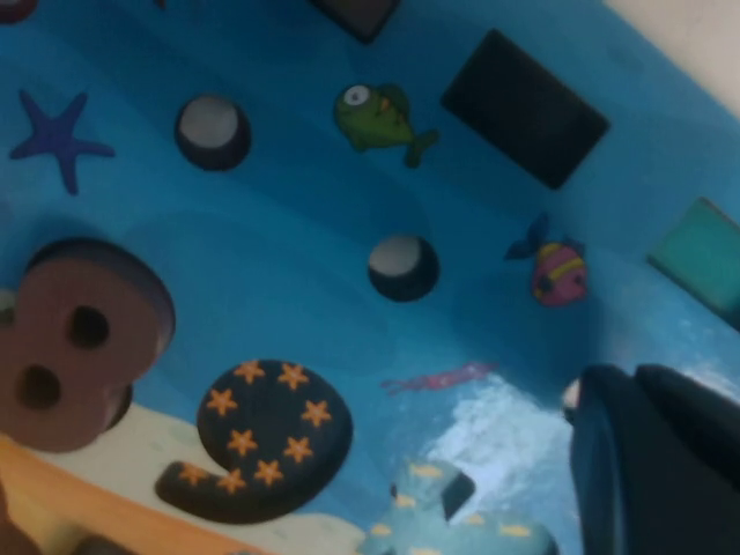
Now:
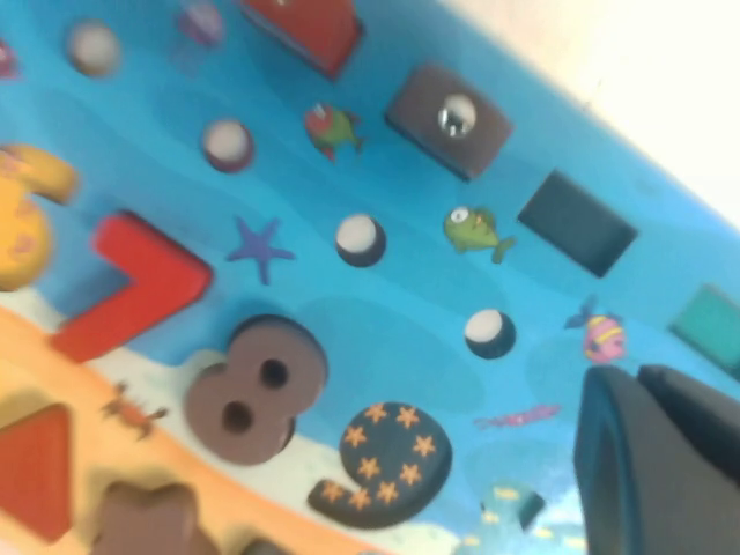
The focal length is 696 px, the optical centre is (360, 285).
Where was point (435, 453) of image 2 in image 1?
[331, 423]
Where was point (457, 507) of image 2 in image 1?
[359, 491]
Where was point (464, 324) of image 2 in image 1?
[366, 253]
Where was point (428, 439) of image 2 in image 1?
[321, 405]
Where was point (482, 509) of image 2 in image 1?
[393, 493]
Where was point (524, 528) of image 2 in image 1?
[448, 516]
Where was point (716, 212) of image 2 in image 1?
[721, 94]
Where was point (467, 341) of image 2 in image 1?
[371, 277]
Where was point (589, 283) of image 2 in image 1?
[539, 197]
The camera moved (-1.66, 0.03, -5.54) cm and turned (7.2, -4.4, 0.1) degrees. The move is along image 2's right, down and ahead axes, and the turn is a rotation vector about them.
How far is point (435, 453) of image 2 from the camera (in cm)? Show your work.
Match in image 1: (331, 423)
Lens distortion: small
Corrected for the turn = (331, 423) rotated by (-7.2, 4.4, -0.1) degrees = (385, 517)
Shift in y = 517 - 453 = 64 px
Pixels from centre = 517 - 285 = 232 px
Depth = (focal length × move down - pixels from centre × move ahead) / shift = (696 × 0.03 - 232 × (-5.54)) / 64 = (20.88 - (-1285.28)) / 64 = 1306.16 / 64 = 20.4 cm
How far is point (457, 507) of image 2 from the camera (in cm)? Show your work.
Match in image 1: (359, 491)
Lens distortion: small
Corrected for the turn = (359, 491) rotated by (-7.2, 4.4, -0.1) degrees = (414, 591)
Shift in y = 591 - 507 = 84 px
Pixels from centre = 591 - 285 = 306 px
Depth = (focal length × move down - pixels from centre × move ahead) / shift = (696 × 0.03 - 306 × (-5.54)) / 84 = (20.88 - (-1695.24)) / 84 = 1716.12 / 84 = 20.4 cm
